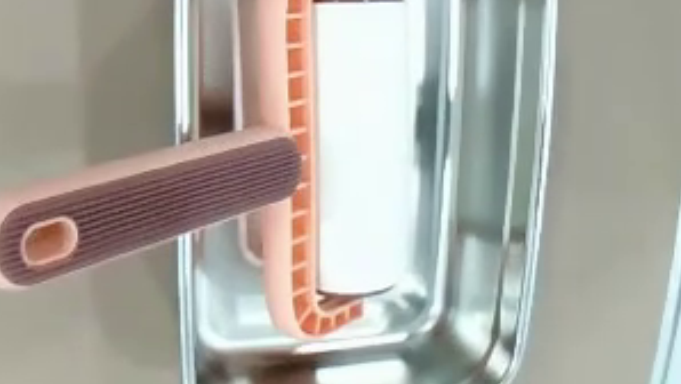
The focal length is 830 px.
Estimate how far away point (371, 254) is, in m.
0.293
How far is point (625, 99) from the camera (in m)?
0.341
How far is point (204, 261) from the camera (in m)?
0.310
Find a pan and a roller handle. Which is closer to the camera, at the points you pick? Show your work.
Pan: at (522, 106), depth ≈ 28.1 cm
Roller handle: at (135, 209), depth ≈ 21.4 cm
Comparison: 21.4 < 28.1
Closer to the camera: roller handle
